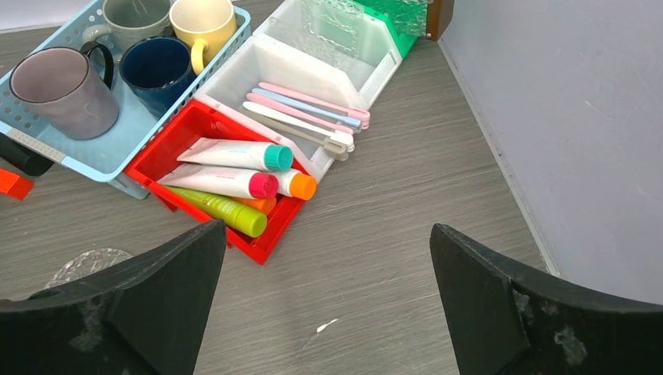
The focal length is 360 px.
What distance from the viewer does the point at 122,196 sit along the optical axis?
1.523 ft

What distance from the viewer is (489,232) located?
18.16 inches

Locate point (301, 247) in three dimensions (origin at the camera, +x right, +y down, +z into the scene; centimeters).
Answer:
(-3.7, 7.4, 44.5)

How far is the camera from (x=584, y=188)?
0.414 metres

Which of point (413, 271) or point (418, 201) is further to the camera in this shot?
point (418, 201)

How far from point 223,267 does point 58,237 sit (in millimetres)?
208

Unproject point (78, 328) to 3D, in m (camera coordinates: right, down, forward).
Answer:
(-0.046, 0.026, 0.065)

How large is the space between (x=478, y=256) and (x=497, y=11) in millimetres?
506

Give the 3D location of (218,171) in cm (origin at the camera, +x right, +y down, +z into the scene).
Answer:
(-12.6, -1.8, 40.3)

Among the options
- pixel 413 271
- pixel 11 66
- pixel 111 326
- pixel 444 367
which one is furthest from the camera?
pixel 11 66

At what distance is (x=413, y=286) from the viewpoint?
429 mm

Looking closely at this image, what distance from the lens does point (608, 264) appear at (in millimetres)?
401

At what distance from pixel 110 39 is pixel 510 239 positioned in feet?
1.956

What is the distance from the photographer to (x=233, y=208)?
15.44 inches

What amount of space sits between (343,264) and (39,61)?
1.484 ft

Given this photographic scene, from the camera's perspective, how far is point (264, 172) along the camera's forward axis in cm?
39.7

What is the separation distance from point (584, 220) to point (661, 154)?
0.120 meters

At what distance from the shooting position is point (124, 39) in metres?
0.479

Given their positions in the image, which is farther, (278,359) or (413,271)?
(413,271)

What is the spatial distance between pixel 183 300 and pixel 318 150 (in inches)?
13.80

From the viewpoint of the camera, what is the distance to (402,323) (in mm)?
411

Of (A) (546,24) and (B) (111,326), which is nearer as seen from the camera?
(B) (111,326)

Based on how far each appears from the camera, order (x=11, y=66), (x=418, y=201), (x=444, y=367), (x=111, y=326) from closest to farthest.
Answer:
(x=111, y=326) → (x=444, y=367) → (x=418, y=201) → (x=11, y=66)
